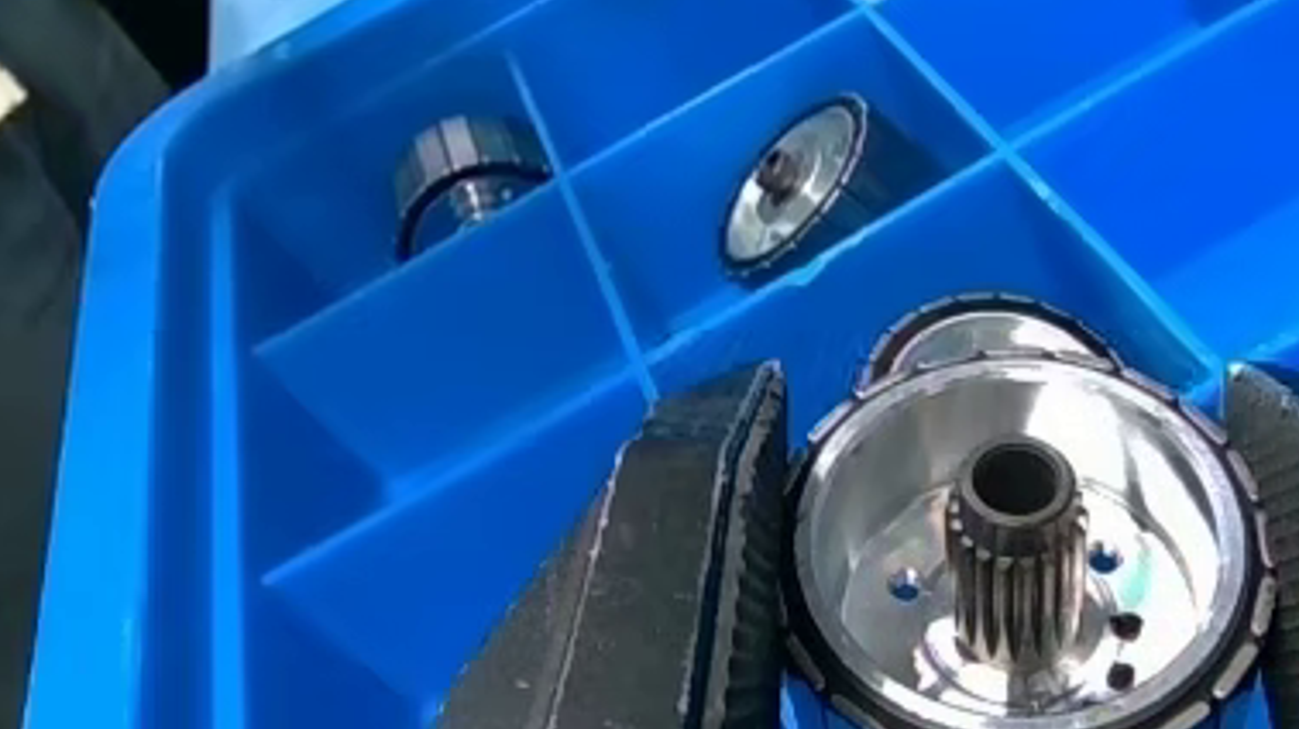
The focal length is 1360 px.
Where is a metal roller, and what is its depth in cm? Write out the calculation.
Location: (1029, 600)
Edge pixels: (792, 627), (1266, 627)
Span in the image = 1266 - 792 = 474 px
Physical span ≈ 3.0 cm
Depth = focal length * physical span / span in the image = 1360 * 3.0 / 474 = 8.6 cm
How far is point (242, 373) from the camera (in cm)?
18.6
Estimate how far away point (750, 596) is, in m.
0.077
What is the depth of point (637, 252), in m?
0.206
